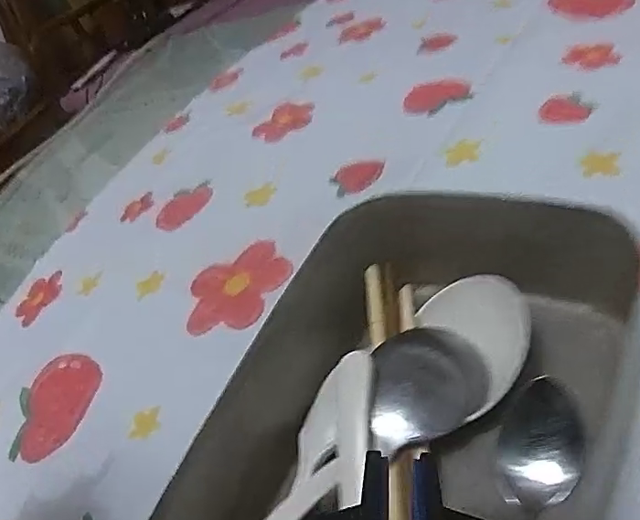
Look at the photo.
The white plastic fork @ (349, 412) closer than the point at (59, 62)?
Yes

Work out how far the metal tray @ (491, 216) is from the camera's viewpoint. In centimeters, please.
Close to 20.5 centimeters.

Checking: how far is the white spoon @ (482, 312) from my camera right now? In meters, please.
0.198 meters from the camera.

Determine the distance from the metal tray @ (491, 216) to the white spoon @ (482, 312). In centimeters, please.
I'd say 3.7 centimeters.

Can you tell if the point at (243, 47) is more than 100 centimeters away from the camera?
No

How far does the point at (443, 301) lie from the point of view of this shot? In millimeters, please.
213 millimeters, roughly.

